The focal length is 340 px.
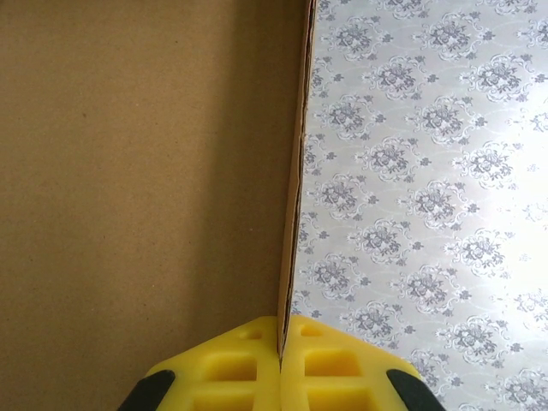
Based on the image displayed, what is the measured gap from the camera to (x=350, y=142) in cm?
48.4

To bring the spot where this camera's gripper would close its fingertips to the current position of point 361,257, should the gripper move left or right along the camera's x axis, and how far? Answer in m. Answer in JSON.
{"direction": "right", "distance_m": 0.122}

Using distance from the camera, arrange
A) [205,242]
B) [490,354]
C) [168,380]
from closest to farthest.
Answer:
[168,380]
[205,242]
[490,354]

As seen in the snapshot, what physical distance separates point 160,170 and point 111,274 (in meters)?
0.055

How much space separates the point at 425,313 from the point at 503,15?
414mm

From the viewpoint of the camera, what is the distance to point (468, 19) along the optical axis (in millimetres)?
451

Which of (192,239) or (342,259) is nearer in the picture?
(192,239)

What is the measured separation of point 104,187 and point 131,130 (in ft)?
0.103

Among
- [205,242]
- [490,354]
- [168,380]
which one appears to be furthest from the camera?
[490,354]

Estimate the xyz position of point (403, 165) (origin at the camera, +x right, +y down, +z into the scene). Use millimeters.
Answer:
(180, -56, 466)

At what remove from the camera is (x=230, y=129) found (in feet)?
0.506

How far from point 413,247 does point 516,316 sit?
15.3 centimetres

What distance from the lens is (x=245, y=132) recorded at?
0.151 meters

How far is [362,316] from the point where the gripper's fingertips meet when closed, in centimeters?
41.8

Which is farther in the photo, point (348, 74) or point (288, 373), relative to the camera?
point (348, 74)

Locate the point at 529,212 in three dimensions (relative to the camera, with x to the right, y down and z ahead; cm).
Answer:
(33.0, 0.9, 42.9)

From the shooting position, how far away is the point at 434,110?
45.9 cm

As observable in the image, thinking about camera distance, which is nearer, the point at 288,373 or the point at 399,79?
the point at 288,373

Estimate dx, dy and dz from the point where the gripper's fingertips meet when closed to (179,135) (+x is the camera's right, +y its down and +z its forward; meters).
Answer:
(-0.047, -0.069, 0.068)

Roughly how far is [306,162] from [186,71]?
34.7 cm

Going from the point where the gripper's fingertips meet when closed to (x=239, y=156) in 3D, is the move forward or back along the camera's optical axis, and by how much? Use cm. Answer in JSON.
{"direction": "forward", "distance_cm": 5.6}

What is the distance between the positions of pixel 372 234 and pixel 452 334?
16.9 centimetres

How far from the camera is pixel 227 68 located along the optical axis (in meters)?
0.159

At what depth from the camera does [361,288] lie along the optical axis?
1.558 feet

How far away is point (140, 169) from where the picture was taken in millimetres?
163

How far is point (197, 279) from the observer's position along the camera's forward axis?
0.144 metres

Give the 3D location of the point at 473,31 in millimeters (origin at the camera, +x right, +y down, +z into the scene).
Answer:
(270, -237, 450)
